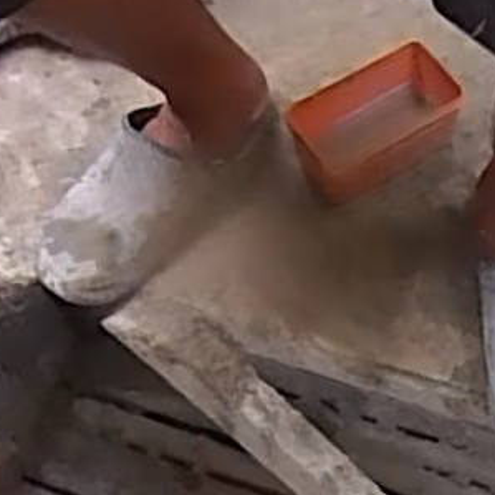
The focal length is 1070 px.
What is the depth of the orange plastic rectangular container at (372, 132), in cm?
94.3
